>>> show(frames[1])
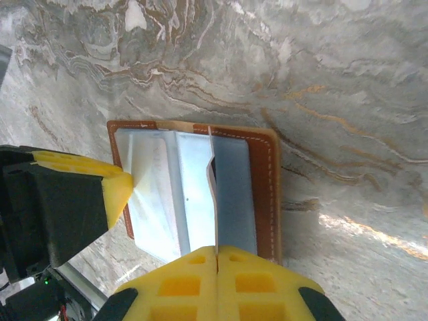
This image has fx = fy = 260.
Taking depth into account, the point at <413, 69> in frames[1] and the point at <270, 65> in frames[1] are 5 centimeters apart.
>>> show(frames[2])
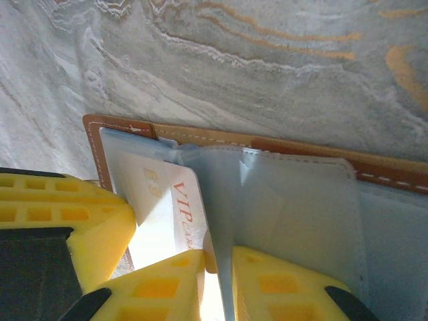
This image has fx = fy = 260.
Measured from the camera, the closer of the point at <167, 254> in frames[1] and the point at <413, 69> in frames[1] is the point at <413, 69> in frames[1].
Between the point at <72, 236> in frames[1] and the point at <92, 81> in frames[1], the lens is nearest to the point at <72, 236> in frames[1].
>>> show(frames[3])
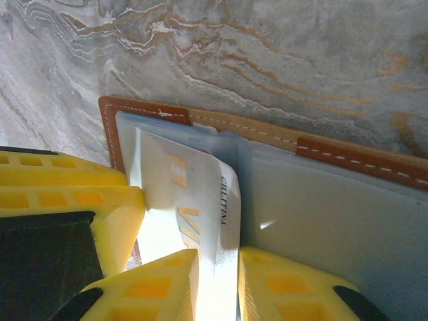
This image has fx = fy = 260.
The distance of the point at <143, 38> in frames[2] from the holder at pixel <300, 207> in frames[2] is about 8 centimeters.
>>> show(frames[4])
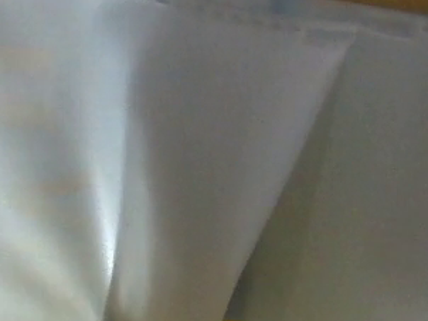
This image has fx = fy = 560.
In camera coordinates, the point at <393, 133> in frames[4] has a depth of 8 centimeters.
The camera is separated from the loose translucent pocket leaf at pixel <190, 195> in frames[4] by 8 centimeters.
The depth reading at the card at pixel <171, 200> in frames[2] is 10 centimeters.
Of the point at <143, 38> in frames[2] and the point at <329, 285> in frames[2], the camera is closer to the point at <329, 285> in frames[2].
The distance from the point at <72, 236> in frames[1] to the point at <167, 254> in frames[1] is 7 centimeters.
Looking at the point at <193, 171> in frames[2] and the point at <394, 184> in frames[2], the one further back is the point at <193, 171> in frames[2].
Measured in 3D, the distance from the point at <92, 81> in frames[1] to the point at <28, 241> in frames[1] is 13 centimeters.
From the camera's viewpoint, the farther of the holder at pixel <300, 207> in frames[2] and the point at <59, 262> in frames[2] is the point at <59, 262> in frames[2].
